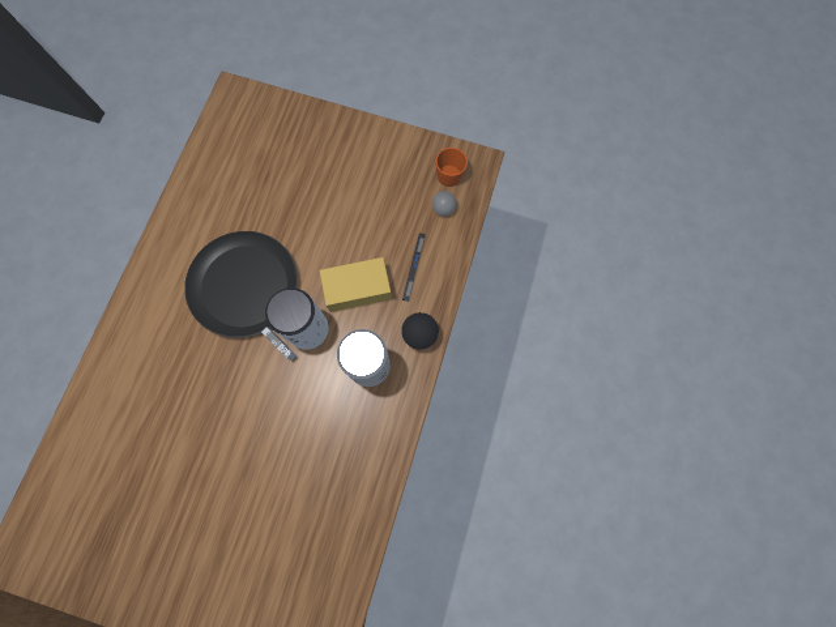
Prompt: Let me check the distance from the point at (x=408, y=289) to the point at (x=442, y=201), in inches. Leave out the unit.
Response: 6.0

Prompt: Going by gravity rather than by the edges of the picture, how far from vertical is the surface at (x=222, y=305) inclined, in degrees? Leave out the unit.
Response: 90

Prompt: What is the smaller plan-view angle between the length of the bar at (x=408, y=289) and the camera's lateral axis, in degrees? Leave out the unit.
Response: 77

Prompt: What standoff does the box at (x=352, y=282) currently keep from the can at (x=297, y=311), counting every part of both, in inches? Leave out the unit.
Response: 0.4

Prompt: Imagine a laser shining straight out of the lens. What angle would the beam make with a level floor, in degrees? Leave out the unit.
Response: 76

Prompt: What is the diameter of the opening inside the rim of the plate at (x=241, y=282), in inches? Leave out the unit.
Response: 6.8

